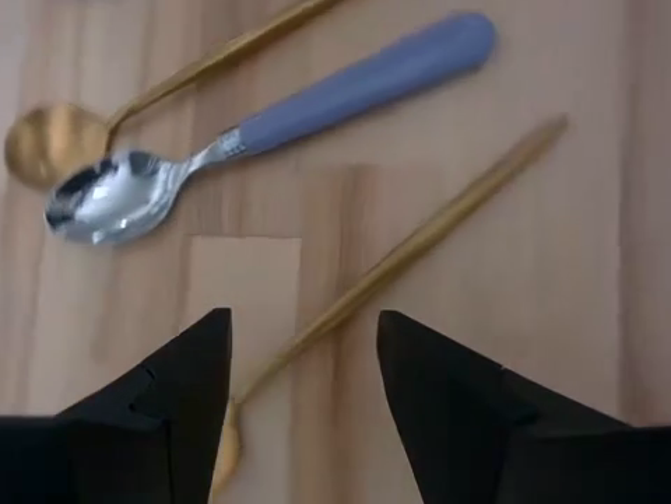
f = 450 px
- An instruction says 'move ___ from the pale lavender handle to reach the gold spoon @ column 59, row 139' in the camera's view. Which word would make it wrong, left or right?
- right
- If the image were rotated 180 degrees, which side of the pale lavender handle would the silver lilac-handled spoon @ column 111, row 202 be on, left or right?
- right
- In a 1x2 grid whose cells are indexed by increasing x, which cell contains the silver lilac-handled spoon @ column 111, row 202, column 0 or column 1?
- column 0
